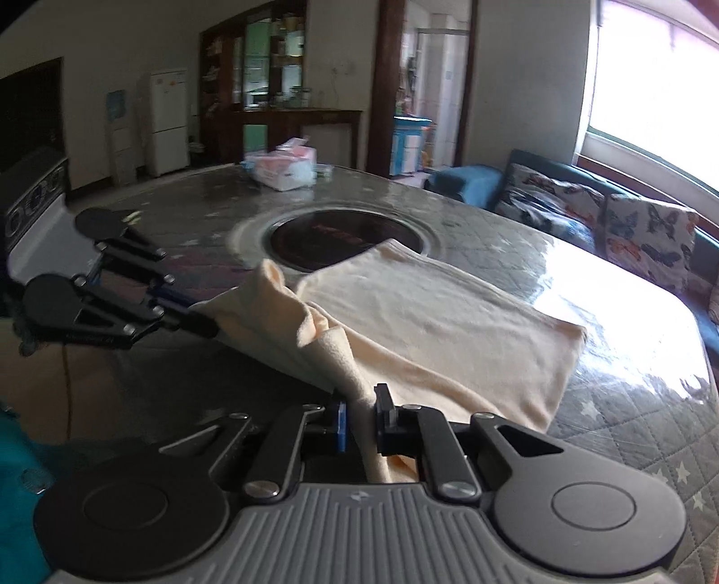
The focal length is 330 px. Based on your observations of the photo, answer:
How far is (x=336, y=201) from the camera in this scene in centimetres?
60.0

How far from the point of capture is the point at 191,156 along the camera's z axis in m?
3.788

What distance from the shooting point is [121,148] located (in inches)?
116.12

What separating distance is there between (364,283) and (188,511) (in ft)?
1.053

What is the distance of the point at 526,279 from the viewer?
412 millimetres

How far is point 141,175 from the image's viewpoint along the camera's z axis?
3.431 meters

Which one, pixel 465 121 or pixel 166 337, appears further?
pixel 465 121

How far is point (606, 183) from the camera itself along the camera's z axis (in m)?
1.434

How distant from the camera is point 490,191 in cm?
163.7

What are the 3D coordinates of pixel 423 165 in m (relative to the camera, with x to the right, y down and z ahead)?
(0.778, -1.862, 3.868)

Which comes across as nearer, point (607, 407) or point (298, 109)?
point (607, 407)

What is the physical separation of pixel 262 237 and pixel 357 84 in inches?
97.33

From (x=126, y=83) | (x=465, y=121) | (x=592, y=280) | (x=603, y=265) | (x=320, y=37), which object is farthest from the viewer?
(x=126, y=83)

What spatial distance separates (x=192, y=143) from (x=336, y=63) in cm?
259.8

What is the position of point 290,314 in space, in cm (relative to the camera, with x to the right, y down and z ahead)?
(-3.6, 0.1, 16.9)

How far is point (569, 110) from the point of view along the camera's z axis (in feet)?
4.680

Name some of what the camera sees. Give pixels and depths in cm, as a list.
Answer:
- tissue pack [287, 168]: 61.6 cm
- cream garment [427, 314]: 32.0 cm

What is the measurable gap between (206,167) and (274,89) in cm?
132.0
